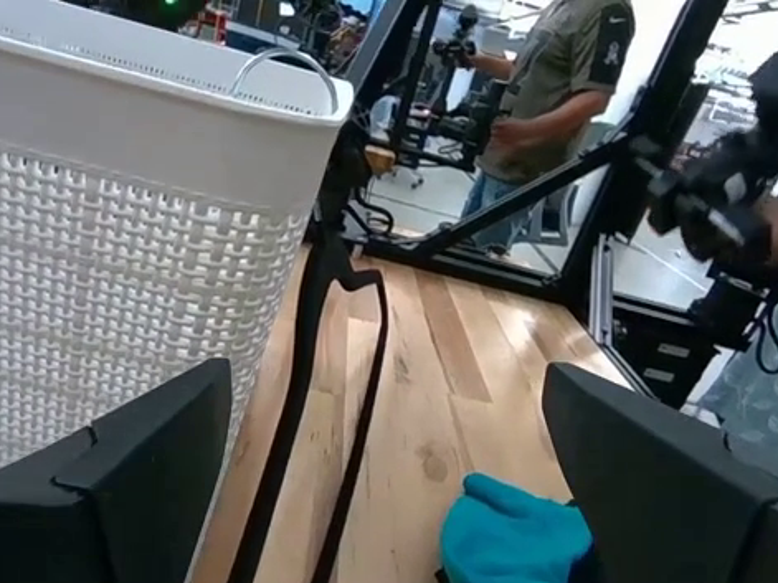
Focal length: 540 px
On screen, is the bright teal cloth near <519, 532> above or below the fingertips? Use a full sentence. The bright teal cloth near <519, 532> appears below the fingertips in the picture.
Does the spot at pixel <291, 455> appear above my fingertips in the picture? No.
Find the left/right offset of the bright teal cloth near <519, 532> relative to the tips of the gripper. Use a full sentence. The sideways correction needed to align the end effector with the bright teal cloth near <519, 532> is 10.3 centimetres to the right.
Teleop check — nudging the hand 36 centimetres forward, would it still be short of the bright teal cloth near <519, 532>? No
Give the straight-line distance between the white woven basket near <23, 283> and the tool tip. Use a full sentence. The gap between the jaw tips and the white woven basket near <23, 283> is about 11.9 centimetres.
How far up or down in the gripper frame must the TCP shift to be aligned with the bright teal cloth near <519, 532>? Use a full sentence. In the end effector's frame, the bright teal cloth near <519, 532>'s up/down displacement from the approach line is 19.9 centimetres down.
